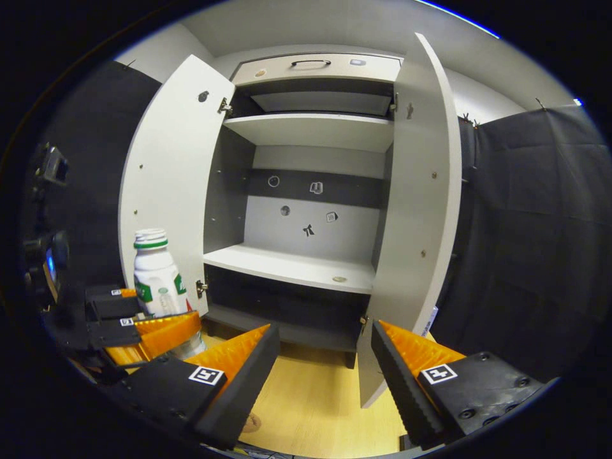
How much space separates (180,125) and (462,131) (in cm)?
131.2

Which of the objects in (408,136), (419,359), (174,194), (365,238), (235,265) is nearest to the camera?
(419,359)

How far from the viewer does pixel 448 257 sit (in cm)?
15.7

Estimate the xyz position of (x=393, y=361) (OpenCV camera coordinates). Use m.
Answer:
(0.046, 0.082, 0.081)

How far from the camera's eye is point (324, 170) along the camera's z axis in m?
0.674

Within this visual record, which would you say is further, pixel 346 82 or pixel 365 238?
pixel 365 238

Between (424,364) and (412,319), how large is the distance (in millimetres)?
133

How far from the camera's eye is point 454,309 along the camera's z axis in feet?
2.634

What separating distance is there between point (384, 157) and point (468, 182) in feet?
2.016

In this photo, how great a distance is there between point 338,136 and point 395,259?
1.477 ft

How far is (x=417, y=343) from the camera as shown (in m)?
0.091

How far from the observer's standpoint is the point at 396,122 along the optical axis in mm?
370

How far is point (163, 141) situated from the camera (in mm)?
309

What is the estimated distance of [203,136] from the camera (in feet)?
1.383

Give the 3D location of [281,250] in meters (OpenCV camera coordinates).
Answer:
(-0.087, 0.083, 0.710)

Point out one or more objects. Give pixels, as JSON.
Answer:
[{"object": "bottle", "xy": [154, 280]}, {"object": "light wooden table", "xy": [315, 394]}]

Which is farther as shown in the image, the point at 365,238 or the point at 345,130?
the point at 365,238

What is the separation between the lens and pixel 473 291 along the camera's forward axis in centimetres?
72.0
